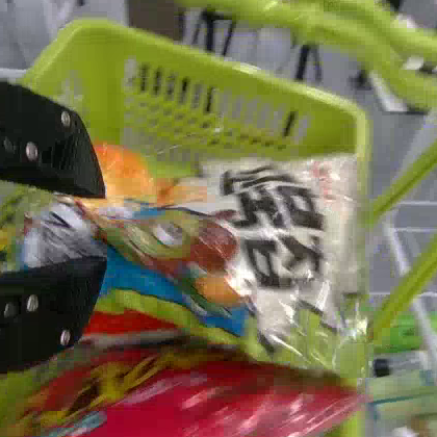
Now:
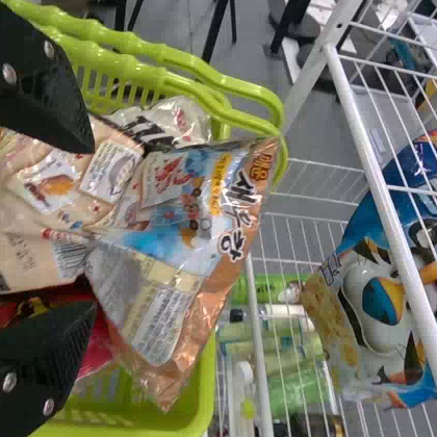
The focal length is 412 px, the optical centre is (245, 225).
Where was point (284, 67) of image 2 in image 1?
[375, 97]
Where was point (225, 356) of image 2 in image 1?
[377, 421]
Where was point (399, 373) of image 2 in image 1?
out of view
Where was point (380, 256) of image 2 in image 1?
out of view
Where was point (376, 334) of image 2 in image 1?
out of view
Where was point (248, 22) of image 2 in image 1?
[330, 60]
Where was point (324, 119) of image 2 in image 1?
hidden
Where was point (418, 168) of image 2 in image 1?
out of view
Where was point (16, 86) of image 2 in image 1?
on the gripper
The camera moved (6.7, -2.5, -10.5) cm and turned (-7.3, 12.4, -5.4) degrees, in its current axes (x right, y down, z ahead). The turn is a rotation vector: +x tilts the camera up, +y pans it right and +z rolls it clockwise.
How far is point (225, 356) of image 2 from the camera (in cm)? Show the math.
Match in image 1: (377, 421)
Lens distortion: small
Without the rotation = (377, 421) rotated by (7.3, -12.4, 5.4) degrees = (265, 360)
Shift in x = 265 − 225 = 40 px
Pixels from centre = 265 − 245 = 20 px
Depth = (focal length × move right − pixels from centre × move ahead) ÷ shift = (412 × 6.7 − 20 × (-10.5)) ÷ 40 = (2760.4 − (-210)) ÷ 40 = 2970.4 ÷ 40 = 74.3 cm
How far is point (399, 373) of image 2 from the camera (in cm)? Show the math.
Match in image 1: out of view, so can't triangulate
Depth ≈ 42.1 cm
